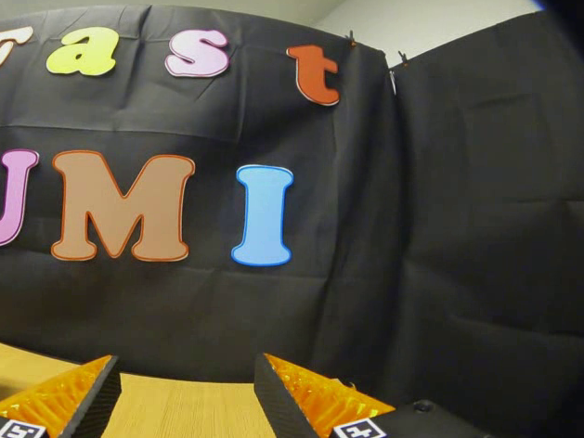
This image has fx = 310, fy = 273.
In this image, the depth of point 316,294 is roughly 768 mm.
Comparing how far point 99,173 and point 371,148 are from the camera, the farther is point 371,148.
Point 440,220 lies at roughly 856 mm from the camera.
The camera is separated from point 237,369 by 686 mm.
The 3D distance between point 440,220 and point 371,148 comes to 320 mm.
The depth of point 240,376 is 687 mm.
Measured point to point, point 316,294 and point 99,173 are 640 mm apart.
